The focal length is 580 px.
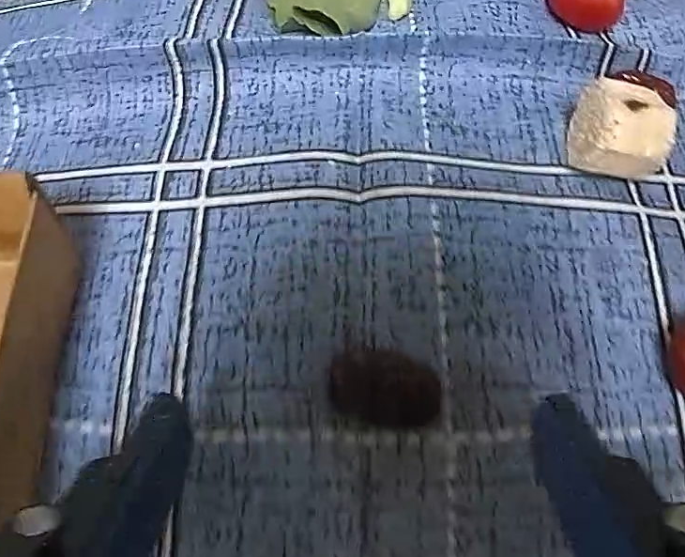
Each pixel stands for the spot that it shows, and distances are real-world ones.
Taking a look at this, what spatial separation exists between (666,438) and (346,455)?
3.37 inches

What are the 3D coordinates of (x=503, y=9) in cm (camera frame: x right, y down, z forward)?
(6.6, -11.1, 21.4)

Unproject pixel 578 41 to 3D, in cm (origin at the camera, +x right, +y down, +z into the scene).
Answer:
(8.4, -8.4, 18.2)

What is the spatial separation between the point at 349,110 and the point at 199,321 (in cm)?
8.7

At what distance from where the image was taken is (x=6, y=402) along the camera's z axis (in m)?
0.116

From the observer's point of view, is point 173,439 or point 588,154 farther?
point 588,154

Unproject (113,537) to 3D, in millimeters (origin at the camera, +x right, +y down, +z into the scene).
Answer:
(-34, 38, 74)

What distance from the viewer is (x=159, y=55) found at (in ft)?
0.608

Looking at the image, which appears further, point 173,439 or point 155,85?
point 155,85

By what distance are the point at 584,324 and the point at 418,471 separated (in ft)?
0.201

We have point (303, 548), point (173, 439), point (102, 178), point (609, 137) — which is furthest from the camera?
point (102, 178)

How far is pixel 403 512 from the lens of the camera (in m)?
0.130

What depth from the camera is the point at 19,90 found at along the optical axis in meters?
0.188

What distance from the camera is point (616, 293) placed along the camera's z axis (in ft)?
0.505

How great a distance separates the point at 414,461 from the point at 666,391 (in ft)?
0.240

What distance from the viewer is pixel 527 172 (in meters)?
0.175

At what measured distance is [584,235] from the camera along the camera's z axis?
16.3 centimetres

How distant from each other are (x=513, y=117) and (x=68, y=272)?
15.2 centimetres

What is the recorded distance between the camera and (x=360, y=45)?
0.188 meters

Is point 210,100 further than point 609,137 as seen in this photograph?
Yes

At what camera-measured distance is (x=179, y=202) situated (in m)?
0.174

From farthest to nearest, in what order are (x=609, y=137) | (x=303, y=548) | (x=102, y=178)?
(x=102, y=178)
(x=609, y=137)
(x=303, y=548)

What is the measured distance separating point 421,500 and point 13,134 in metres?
0.192
